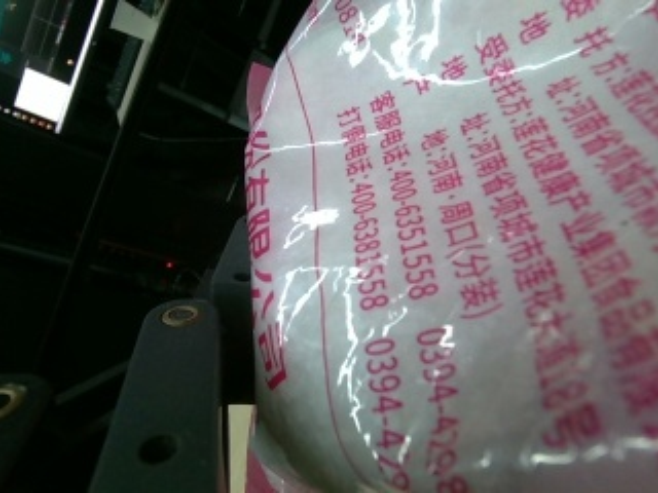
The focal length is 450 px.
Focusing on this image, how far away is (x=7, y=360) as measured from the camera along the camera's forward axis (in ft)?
4.814

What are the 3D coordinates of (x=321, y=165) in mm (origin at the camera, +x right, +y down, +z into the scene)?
(-1, -16, 86)

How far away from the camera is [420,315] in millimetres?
64

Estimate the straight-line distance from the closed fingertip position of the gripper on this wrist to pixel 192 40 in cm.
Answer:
156.8

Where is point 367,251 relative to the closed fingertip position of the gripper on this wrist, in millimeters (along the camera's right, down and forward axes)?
(-1, -7, -41)

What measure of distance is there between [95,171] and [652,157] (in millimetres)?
1905

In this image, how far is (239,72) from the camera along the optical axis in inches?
61.50

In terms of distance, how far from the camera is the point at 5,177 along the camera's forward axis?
165.6 centimetres

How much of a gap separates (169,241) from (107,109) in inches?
22.14

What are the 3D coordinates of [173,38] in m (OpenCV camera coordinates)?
(-0.376, -0.505, 1.070)

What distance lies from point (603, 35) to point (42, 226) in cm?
207.2

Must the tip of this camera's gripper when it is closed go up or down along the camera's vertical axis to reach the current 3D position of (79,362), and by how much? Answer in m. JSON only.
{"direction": "down", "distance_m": 0.344}

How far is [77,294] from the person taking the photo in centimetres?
106.2

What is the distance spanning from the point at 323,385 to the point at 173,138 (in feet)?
6.075

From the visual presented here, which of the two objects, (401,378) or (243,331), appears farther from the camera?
(243,331)

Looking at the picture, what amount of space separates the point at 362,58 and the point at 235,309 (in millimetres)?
56

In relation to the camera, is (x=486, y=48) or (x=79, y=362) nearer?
(x=486, y=48)

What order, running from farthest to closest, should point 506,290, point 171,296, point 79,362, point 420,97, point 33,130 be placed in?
point 171,296
point 33,130
point 79,362
point 420,97
point 506,290

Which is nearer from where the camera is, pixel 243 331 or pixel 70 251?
pixel 243 331

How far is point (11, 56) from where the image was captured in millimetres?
1404

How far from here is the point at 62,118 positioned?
151.8 centimetres

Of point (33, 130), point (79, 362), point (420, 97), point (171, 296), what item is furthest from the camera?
point (171, 296)

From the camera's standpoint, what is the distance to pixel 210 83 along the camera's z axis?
1533mm

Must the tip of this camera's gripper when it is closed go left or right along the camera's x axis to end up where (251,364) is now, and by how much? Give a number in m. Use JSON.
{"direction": "left", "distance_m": 0.022}

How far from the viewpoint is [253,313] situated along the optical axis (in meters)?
0.080

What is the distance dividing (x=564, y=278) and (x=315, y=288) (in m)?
0.036

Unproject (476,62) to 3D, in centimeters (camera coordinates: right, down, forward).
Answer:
(2.6, -3.3, 8.0)
